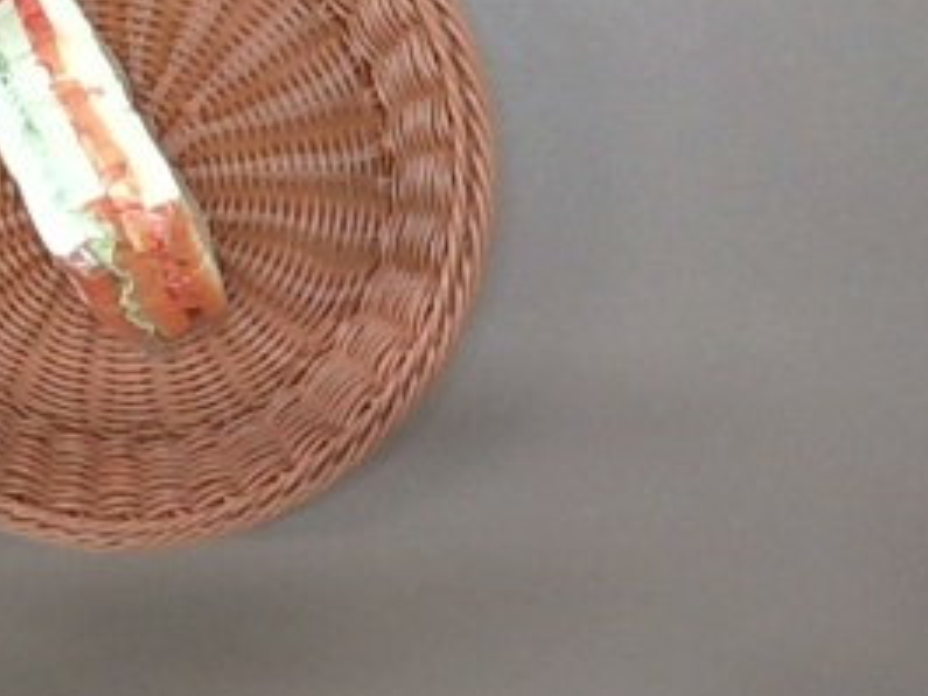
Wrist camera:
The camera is 58.5 cm above the table.
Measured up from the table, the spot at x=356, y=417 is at 5.1 cm.
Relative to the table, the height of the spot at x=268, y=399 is 1.6 cm.
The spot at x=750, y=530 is 0.0 cm above the table.
